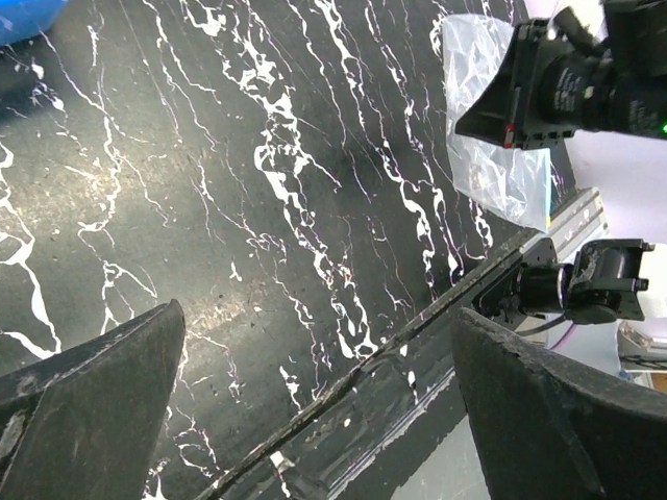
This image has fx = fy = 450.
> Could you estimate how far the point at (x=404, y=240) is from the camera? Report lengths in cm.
About 46.9 cm
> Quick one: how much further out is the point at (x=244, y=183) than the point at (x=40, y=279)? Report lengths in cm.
About 9.2 cm
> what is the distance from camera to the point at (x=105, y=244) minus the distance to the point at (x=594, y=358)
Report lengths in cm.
About -40.5 cm
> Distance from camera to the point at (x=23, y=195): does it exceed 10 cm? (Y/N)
Y
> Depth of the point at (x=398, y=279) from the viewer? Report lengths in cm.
About 46.0 cm
